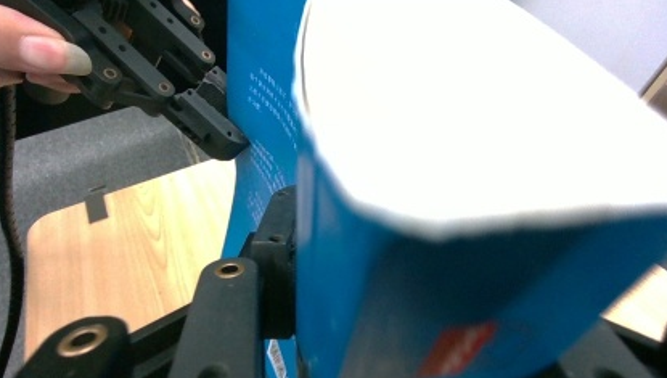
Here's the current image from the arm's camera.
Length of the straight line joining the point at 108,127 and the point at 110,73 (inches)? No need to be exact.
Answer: about 62in
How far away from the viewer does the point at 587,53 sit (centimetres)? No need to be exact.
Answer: about 128cm
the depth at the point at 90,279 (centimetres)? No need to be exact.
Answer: about 36cm
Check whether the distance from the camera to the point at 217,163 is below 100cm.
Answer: yes
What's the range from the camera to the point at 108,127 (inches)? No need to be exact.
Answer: about 57in
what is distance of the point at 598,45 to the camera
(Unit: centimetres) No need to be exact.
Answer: about 125cm
